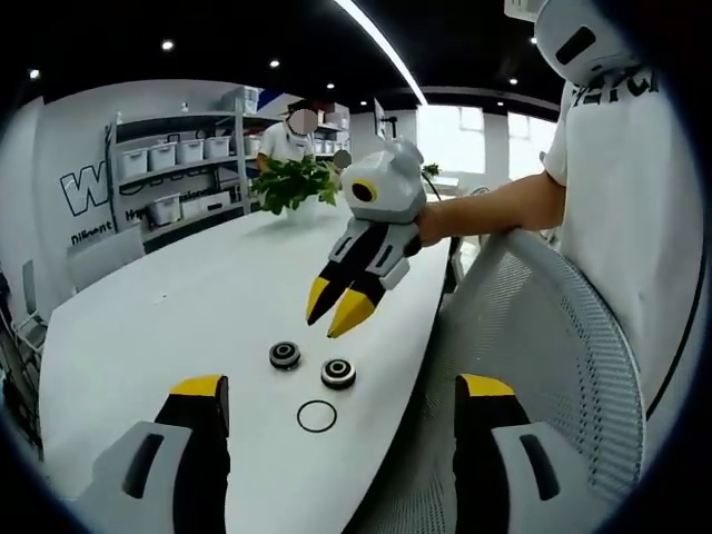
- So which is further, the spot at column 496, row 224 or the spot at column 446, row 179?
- the spot at column 446, row 179
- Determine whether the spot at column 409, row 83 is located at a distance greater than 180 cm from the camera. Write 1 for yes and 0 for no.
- 1
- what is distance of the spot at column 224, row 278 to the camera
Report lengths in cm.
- 53.8 cm
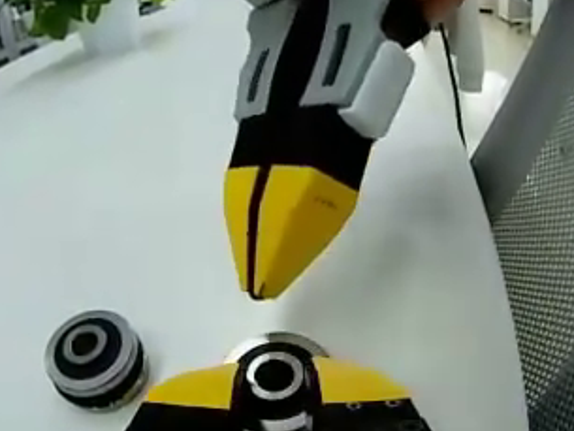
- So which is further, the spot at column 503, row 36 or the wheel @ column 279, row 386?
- the spot at column 503, row 36
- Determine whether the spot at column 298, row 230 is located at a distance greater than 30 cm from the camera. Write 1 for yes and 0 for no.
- 0
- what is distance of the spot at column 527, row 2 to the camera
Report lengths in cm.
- 363.9 cm
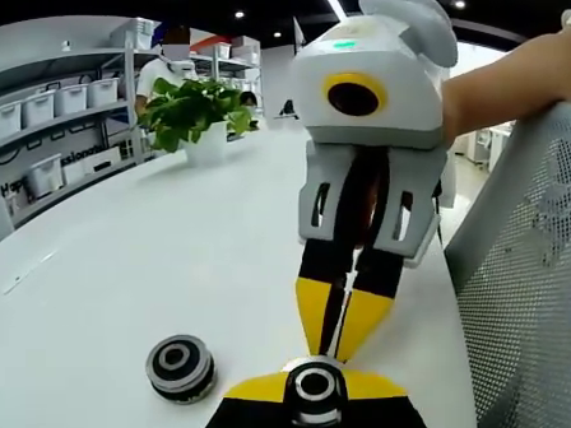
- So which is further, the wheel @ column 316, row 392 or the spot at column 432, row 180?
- the spot at column 432, row 180
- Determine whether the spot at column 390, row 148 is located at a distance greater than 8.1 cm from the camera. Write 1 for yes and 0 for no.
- 1
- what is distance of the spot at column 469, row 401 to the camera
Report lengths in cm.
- 9.3 cm
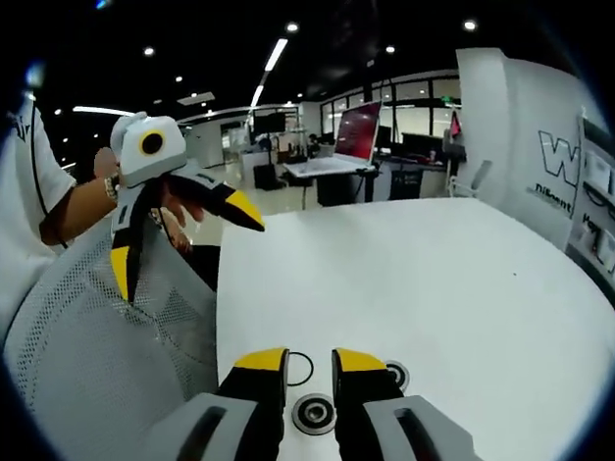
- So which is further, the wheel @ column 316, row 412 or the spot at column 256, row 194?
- the spot at column 256, row 194
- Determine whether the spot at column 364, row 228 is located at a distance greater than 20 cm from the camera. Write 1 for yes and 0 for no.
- 1
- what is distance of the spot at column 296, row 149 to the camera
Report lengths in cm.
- 440.2 cm
